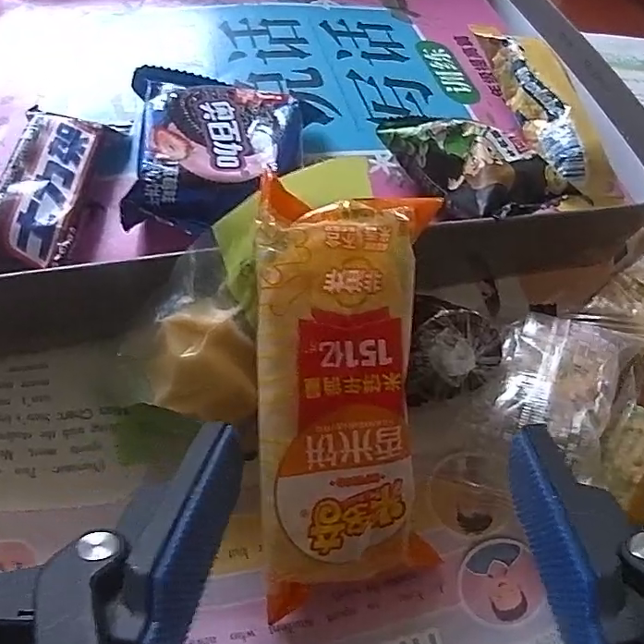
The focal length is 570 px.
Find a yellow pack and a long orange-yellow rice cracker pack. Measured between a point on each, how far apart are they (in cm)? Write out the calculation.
Yellow pack: pixel (540, 98), depth ≈ 22.7 cm
Long orange-yellow rice cracker pack: pixel (337, 394), depth ≈ 11.8 cm
Difference in the image plane ≈ 12.8 cm
Depth difference = 22.7 - 11.8 = 10.9 cm
Distance = √(difference in the image plane² + depth difference²) = √(12.8² + 10.9²) = 16.8 cm
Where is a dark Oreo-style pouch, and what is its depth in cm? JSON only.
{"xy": [208, 144], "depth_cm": 16.3}
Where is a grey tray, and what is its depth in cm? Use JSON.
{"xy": [42, 301], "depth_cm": 12.8}
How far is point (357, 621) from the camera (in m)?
0.130
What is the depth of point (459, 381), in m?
0.149
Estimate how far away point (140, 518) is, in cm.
8.0
